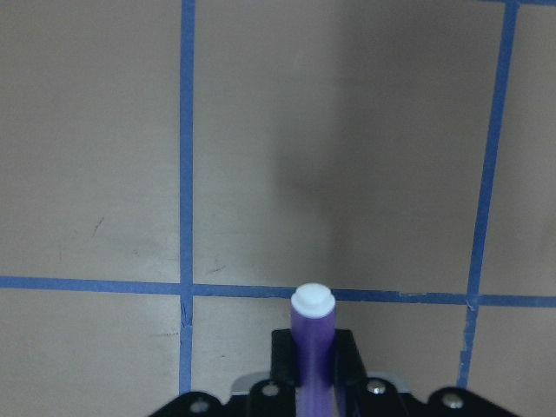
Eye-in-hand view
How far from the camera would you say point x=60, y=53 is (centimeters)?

29.8 cm

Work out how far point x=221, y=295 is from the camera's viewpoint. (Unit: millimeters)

334 mm

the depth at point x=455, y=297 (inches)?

13.4 in

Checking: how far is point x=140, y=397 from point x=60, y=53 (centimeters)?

28.6 cm

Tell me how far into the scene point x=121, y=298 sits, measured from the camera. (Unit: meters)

0.332 m

